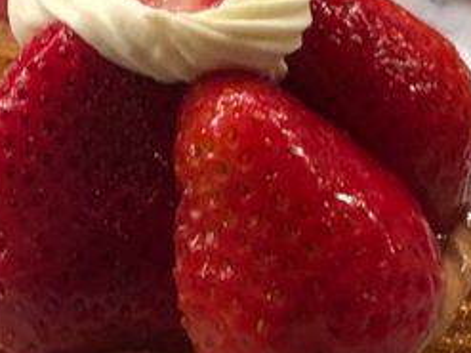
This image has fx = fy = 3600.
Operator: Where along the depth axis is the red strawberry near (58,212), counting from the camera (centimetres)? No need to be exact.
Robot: 53 centimetres.
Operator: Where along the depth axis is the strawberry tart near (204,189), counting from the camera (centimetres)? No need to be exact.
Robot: 52 centimetres.
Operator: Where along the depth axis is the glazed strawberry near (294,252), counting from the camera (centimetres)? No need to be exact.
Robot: 52 centimetres.
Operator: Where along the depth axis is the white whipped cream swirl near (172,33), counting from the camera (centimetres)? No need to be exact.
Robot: 53 centimetres.
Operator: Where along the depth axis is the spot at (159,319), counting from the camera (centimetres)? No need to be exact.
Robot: 55 centimetres.
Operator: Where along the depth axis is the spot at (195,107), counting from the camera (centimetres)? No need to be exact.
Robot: 53 centimetres.
